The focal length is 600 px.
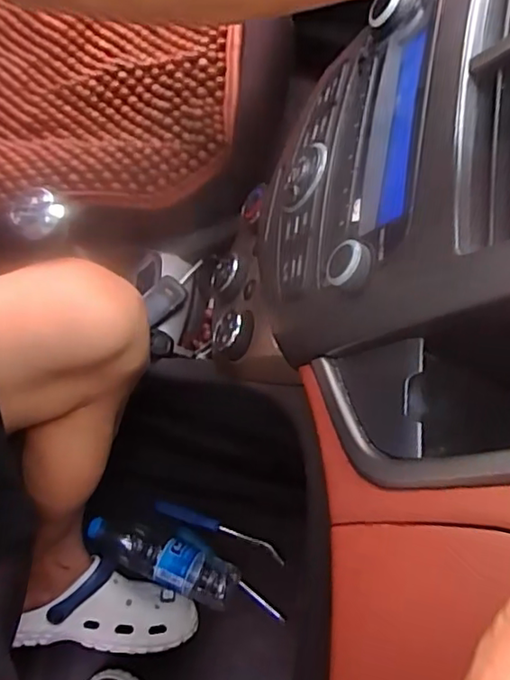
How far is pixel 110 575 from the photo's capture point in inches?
27.43

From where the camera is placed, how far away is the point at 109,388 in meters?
0.535

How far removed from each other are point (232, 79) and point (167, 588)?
0.615 meters

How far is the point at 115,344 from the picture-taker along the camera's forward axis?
0.502 meters

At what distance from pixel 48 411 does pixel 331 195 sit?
314mm

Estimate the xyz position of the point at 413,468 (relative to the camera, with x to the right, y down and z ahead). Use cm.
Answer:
(7.5, 6.2, 28.2)

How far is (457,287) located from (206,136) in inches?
18.09

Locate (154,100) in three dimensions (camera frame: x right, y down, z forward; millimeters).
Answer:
(-114, -260, 712)

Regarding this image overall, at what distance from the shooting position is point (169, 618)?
2.287 ft

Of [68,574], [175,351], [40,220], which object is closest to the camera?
[40,220]

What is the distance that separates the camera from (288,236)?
1.327ft

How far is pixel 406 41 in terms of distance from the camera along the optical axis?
0.384 meters

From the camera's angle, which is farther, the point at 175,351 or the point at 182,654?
the point at 182,654

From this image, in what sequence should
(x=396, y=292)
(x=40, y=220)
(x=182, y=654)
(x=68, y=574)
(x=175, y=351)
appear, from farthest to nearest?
(x=182, y=654)
(x=68, y=574)
(x=175, y=351)
(x=40, y=220)
(x=396, y=292)

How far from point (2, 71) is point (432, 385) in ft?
2.326

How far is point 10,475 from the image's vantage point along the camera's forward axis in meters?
0.546

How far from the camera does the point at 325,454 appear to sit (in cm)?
34.3

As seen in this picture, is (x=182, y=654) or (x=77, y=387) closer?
(x=77, y=387)

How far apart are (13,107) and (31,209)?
0.330 m

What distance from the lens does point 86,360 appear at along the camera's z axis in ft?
1.631

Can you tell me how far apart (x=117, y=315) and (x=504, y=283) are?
31.7cm

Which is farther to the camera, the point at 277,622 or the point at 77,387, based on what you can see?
the point at 277,622

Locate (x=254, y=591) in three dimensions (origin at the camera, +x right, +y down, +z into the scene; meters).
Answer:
(-0.001, 0.346, 0.783)
